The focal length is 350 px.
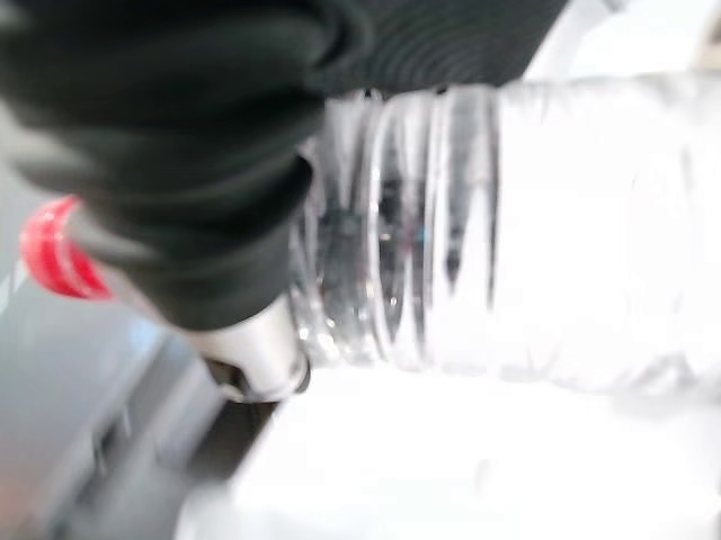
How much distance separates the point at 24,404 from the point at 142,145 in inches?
9.02

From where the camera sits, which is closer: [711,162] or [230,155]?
[230,155]

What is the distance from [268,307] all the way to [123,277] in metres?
0.033

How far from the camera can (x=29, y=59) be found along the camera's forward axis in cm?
5.3

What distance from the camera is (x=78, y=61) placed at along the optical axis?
53mm

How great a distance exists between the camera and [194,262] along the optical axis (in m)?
0.071

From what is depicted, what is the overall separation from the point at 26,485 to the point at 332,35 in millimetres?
278

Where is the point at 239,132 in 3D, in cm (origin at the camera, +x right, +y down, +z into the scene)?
(-1.9, -2.8, 6.4)

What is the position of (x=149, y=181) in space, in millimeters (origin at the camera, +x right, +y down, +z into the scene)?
(-35, -19, 65)

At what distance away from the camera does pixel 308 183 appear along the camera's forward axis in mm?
96

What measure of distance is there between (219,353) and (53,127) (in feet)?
0.205

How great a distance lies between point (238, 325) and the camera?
0.277ft

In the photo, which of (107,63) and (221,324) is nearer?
(107,63)

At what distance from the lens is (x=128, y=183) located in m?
0.065

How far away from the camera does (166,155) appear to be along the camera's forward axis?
2.47 inches

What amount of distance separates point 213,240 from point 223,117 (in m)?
0.023

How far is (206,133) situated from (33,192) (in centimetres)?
25.1

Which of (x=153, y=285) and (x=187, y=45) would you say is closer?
(x=187, y=45)

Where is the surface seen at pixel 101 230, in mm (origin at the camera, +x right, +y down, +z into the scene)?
(-51, -12, 76)

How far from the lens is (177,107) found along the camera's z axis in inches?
2.43

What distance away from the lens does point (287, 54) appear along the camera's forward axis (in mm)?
63
